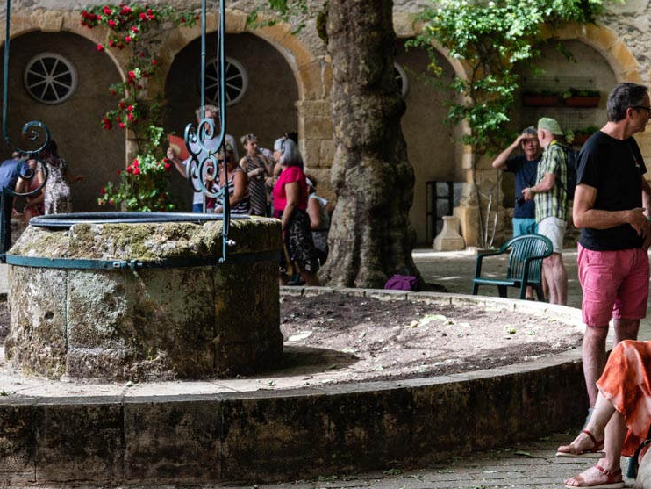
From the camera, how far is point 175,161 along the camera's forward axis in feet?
49.8

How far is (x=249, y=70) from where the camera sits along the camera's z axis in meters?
18.1

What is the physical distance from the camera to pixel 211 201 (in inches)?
431

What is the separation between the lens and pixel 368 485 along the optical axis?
5.03 metres

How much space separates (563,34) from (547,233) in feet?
29.4

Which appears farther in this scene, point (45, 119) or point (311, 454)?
point (45, 119)

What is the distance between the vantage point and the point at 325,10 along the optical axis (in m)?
12.4

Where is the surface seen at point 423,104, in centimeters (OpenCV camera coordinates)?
(145, -208, 1848)

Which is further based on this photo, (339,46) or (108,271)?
(339,46)

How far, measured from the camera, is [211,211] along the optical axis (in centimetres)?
1194

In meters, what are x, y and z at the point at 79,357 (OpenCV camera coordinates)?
(-1.21, 0.56, 6.29)

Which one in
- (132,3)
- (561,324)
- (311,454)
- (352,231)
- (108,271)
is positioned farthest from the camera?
(132,3)

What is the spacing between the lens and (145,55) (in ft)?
53.5

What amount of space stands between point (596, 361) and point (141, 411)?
2.05 meters

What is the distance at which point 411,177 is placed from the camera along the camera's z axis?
36.6ft

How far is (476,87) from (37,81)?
6.05 m

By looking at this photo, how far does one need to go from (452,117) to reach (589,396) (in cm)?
1181

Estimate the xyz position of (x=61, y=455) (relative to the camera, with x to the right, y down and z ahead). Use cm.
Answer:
(-103, 83, 502)

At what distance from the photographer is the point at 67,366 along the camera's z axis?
629 cm

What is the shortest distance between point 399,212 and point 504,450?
214 inches

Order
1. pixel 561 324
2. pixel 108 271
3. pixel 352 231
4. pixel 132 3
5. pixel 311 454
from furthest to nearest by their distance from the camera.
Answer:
1. pixel 132 3
2. pixel 352 231
3. pixel 561 324
4. pixel 108 271
5. pixel 311 454

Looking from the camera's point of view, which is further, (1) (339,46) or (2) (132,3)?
(2) (132,3)

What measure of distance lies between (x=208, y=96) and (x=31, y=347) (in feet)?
38.5
